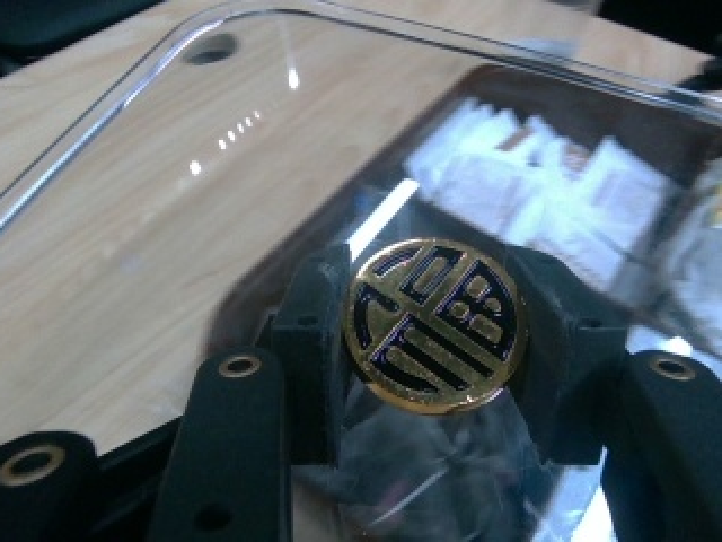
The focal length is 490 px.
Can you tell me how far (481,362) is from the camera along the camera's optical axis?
0.296ft

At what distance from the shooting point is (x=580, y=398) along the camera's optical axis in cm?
7.6

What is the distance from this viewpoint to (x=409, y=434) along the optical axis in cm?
16.5

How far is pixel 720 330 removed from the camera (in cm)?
19.9

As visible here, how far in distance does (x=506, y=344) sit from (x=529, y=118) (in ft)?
0.778

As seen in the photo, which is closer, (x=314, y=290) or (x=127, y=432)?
(x=314, y=290)

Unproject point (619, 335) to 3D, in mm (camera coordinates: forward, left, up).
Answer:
(73, -40, -10)

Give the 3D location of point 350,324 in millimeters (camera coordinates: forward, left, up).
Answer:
(96, 2, -10)

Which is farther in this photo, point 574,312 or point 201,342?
point 201,342

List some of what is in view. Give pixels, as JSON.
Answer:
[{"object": "gold-and-black knob", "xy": [434, 324]}]

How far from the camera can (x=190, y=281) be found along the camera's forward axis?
26.1 centimetres

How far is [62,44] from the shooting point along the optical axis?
0.752 metres

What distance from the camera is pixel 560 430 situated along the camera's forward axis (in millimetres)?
78

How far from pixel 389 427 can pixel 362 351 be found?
3.24 inches

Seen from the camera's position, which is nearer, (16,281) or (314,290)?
(314,290)

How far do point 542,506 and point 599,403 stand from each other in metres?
0.096

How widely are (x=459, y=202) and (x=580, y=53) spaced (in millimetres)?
241

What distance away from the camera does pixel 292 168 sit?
311mm
